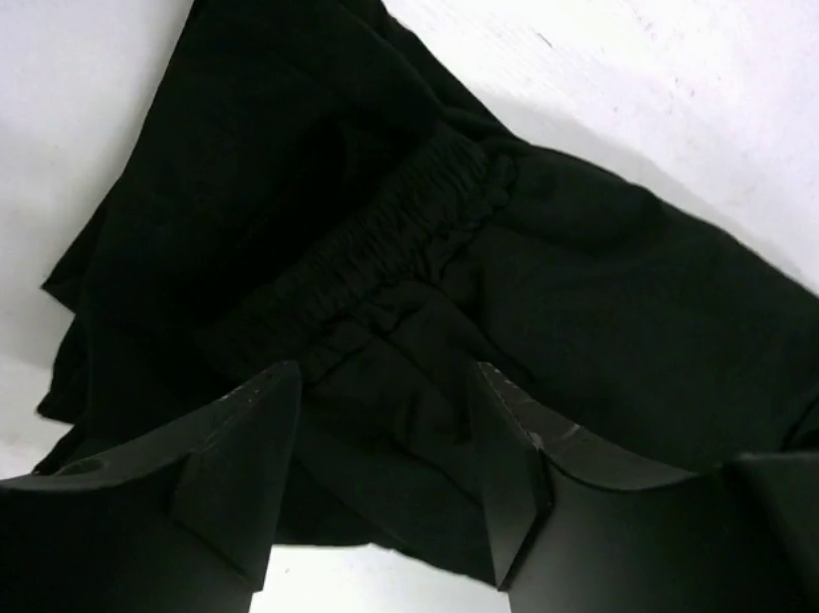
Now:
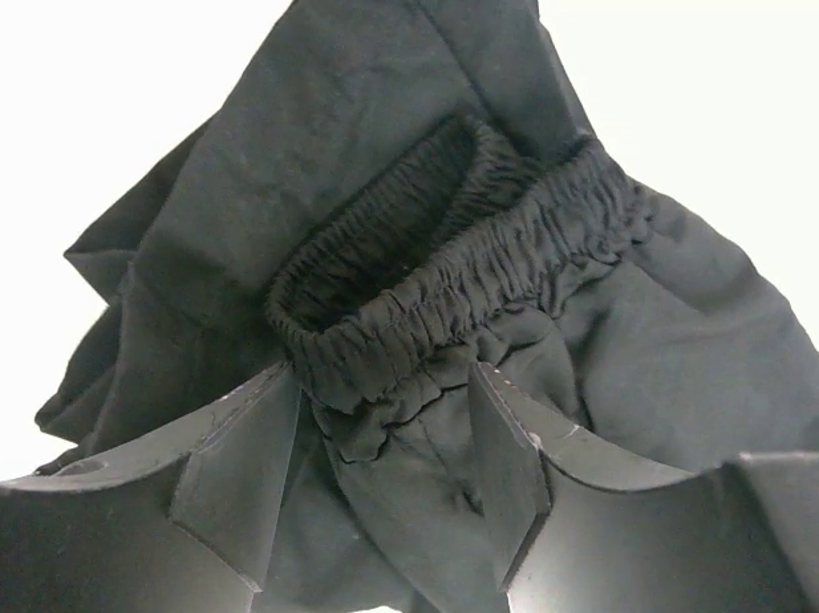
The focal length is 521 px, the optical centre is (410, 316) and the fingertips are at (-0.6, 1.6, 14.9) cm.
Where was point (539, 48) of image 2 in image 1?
[384, 55]
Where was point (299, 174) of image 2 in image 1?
[204, 197]
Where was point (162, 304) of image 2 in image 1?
[112, 312]
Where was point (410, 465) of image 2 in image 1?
[327, 416]
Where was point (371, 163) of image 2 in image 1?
[263, 176]
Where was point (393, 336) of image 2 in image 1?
[275, 320]
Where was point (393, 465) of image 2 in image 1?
[312, 417]
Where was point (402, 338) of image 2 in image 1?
[283, 321]
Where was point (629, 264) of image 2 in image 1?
[493, 227]
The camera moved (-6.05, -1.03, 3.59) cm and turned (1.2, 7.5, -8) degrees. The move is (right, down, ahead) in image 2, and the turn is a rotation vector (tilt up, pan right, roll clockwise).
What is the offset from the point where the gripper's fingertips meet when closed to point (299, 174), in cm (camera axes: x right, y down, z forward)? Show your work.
Same point in image 1: (204, 197)
Lens distortion: small
With the camera's turn undone = (204, 197) rotated by (-1.2, -7.5, 8) degrees = (141, 168)
Shift in x = 141 − 299 = -158 px
Pixels from centre = 141 − 410 = -269 px
Depth = (focal length × move right − pixels from centre × move ahead) ÷ shift = (521 × (-6.05) − (-269) × 3.59) ÷ (-158) = (-3152.05 − (-965.71)) ÷ (-158) = -2186.34 ÷ (-158) = 13.8 cm
Right of the camera = (x − centre x) × depth ÷ focal length = (299 − 410) × 13.8 ÷ 521 = -2.9 cm
Down from the camera = (y − centre y) × depth ÷ focal length = (174 − 316) × 13.8 ÷ 521 = -3.8 cm
Offset = (right, down, depth) − fingertips = (-2.9, -3.8, 13.8) − (-0.6, 1.6, 14.9) = (-2.3, -5.4, -1.1) cm
Between the fingers? no
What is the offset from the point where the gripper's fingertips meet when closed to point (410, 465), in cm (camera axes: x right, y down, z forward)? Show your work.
Same point in image 1: (327, 416)
Lens distortion: small
With the camera's turn undone = (327, 416) rotated by (-1.2, -7.5, 8) degrees = (240, 413)
Shift in x = 240 − 410 = -170 px
Pixels from centre = 240 − 410 = -170 px
Depth = (focal length × move right − pixels from centre × move ahead) ÷ shift = (521 × (-6.05) − (-170) × 3.59) ÷ (-170) = (-3152.05 − (-610.3)) ÷ (-170) = -2541.75 ÷ (-170) = 15.0 cm
Right of the camera = (x − centre x) × depth ÷ focal length = (410 − 410) × 15.0 ÷ 521 = 0.0 cm
Down from the camera = (y − centre y) × depth ÷ focal length = (465 − 316) × 15.0 ÷ 521 = 4.3 cm
Offset = (right, down, depth) − fingertips = (0.0, 4.3, 15.0) − (-0.6, 1.6, 14.9) = (0.6, 2.7, 0.1) cm
Between the fingers? maybe
